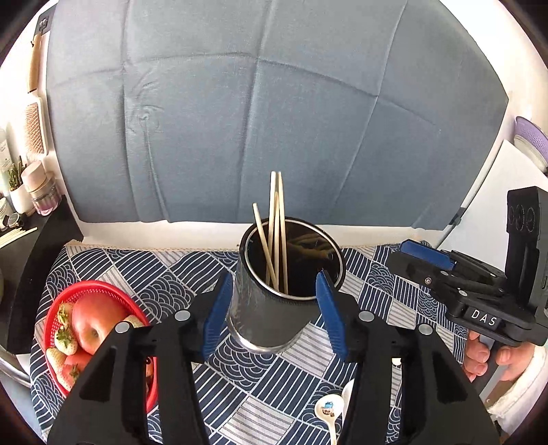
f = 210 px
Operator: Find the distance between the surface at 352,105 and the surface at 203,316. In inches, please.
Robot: 13.8 in
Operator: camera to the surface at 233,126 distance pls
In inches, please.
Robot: 11.3 in
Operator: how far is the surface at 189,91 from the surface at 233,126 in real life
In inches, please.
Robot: 3.4 in
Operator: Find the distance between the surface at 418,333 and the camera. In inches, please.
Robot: 2.5 in
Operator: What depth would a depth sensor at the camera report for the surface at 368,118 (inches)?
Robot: 12.1 in
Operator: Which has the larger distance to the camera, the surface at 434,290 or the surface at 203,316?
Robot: The surface at 434,290
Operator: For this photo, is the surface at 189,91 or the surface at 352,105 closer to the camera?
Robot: The surface at 189,91
